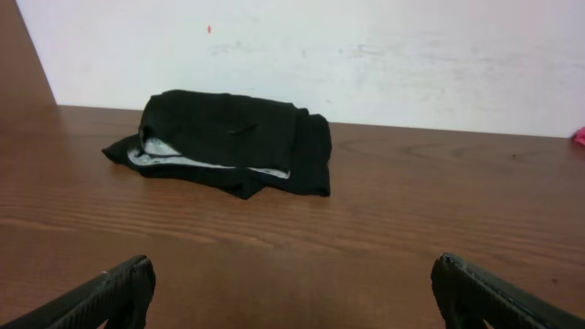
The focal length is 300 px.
Please report the left/right offset of the dark fabric at [230, 131] from the gripper. A rough figure will do. Say it as you would aloud. -> Left one hundred five millimetres
Along the approach axis only, how far from the fingertips to the dark fabric at [230, 131]? A rough figure will do. Say it as you would aloud. -> Three hundred eighty-three millimetres
